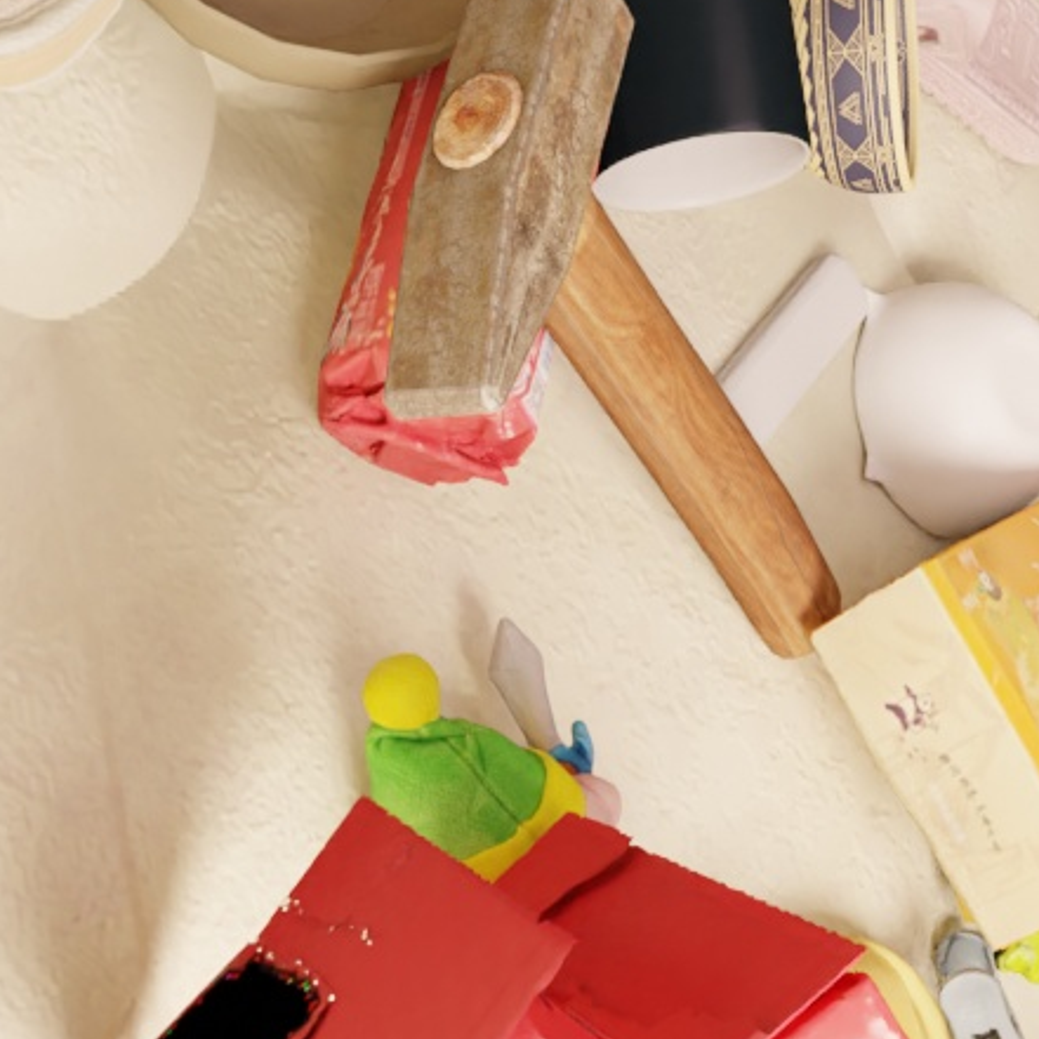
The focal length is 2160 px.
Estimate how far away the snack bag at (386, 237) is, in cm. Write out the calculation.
Edge pixels: (442, 66), (337, 441)
True size across the view ≈ 13.4 cm
Size in pixels = √((442 - 337)² + (441 - 66)²) = 389 px
Distance = focal length × true size / size in pixels = 2160 × 13.4 / 389 = 74.4 cm
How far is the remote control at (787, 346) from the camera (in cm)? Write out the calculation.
Edge pixels: (856, 273), (737, 413)
True size across the view ≈ 7.6 cm
Size in pixels = √((856 - 737)² + (413 - 273)²) = 184 px
Distance = focal length × true size / size in pixels = 2160 × 7.6 / 184 = 89.2 cm
